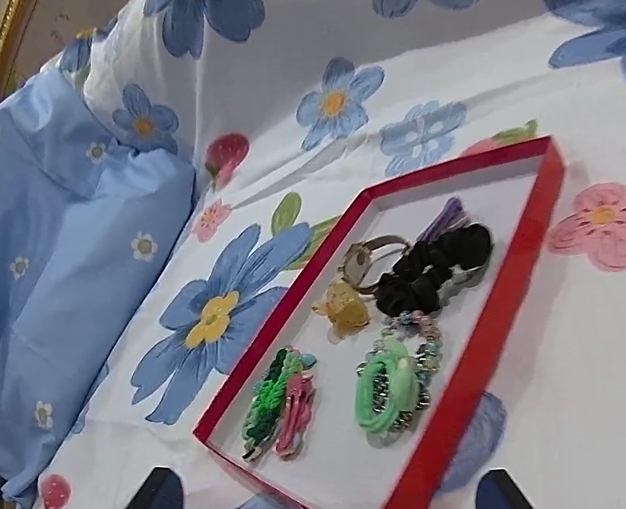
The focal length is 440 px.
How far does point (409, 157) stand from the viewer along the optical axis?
0.46 metres

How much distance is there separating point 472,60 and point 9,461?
0.89m

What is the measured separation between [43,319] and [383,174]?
1.840 ft

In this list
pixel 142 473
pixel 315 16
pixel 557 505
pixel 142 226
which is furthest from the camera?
pixel 142 226

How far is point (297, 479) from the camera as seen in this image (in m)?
0.24

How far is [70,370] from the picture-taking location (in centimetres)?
59.0

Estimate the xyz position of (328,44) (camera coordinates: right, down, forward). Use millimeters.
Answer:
(19, -284, 549)

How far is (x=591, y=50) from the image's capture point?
1.130ft

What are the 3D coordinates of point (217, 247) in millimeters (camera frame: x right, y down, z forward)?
(-136, -12, 627)

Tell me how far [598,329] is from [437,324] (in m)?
0.10

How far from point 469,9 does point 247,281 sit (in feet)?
1.35

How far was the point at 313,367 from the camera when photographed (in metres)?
0.32

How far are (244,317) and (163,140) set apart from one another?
505 mm

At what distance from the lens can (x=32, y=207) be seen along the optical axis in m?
0.79

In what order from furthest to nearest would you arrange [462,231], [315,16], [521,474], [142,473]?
1. [315,16]
2. [142,473]
3. [462,231]
4. [521,474]

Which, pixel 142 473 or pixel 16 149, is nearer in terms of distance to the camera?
pixel 142 473

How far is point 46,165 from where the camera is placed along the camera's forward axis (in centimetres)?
81.5

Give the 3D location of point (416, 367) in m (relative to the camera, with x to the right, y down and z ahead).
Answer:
(0.054, 0.058, 0.223)

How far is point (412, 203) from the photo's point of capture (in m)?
0.39

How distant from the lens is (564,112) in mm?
316

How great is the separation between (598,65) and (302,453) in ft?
1.36

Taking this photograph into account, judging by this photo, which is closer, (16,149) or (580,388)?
(580,388)
